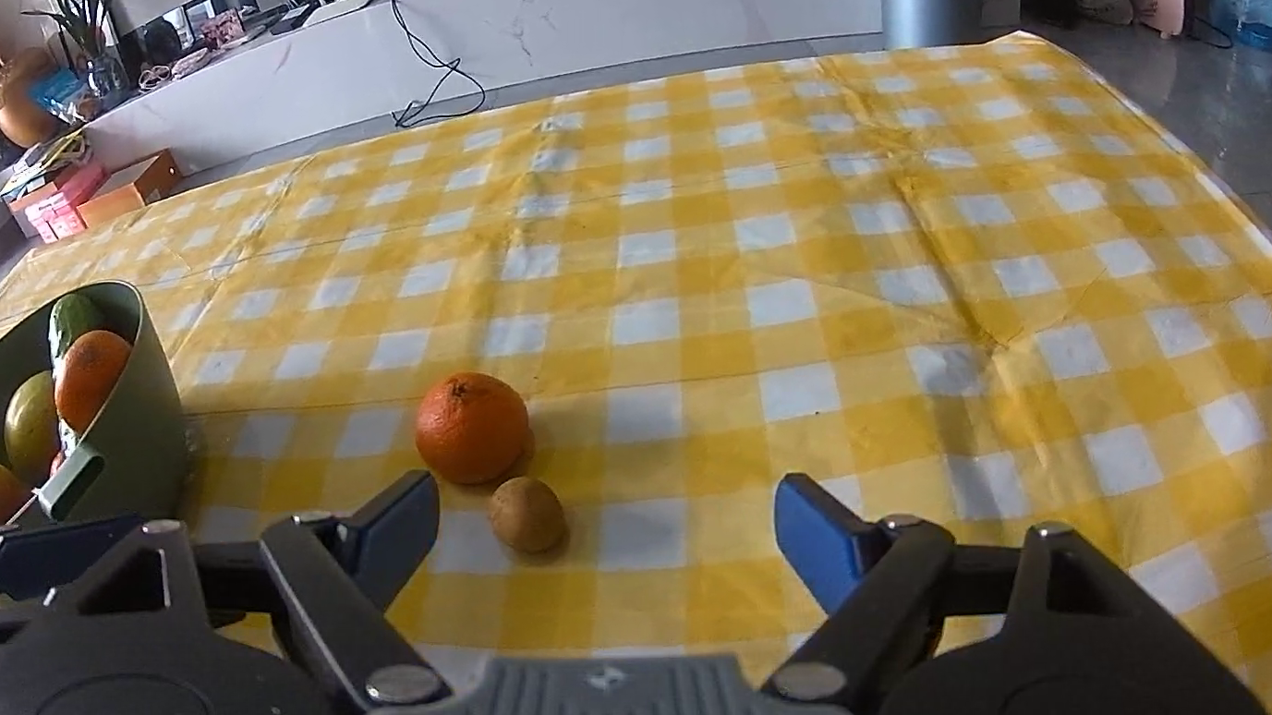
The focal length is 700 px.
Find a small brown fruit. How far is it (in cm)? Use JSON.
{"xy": [528, 520], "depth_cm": 22.7}
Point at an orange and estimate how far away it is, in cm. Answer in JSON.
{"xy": [472, 424], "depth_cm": 25.1}
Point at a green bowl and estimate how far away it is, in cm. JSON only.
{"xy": [128, 466], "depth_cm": 23.5}
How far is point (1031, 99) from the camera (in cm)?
40.7
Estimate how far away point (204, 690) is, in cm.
4.8
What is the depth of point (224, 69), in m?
1.630
